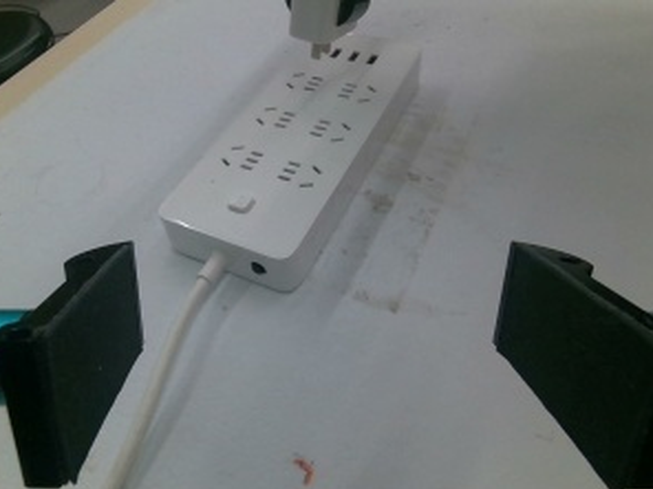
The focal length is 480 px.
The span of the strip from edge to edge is 0.091 meters.
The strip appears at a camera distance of 0.285 meters.
